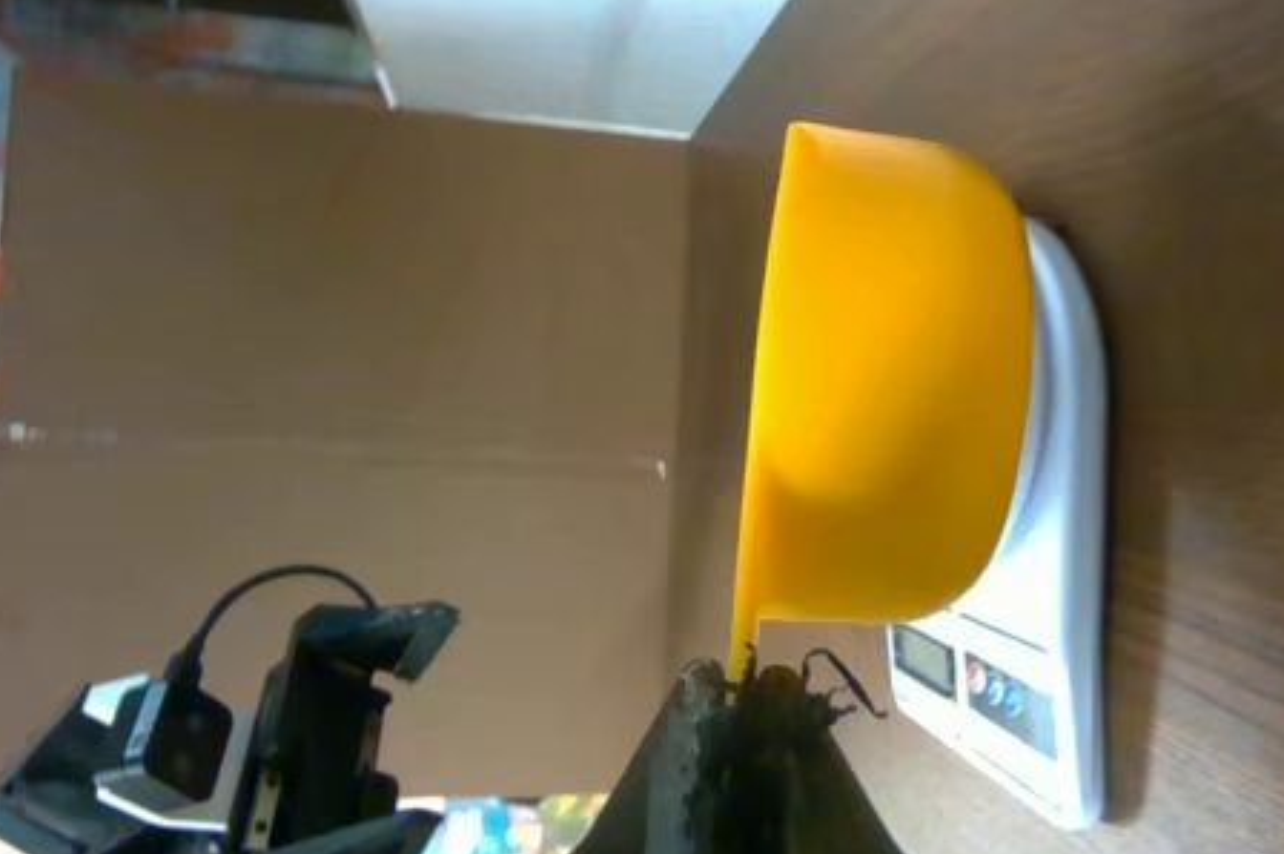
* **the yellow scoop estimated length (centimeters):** 5.6
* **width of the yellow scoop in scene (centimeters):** 2.9
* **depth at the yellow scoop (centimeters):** 9.7
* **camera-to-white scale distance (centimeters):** 34.8
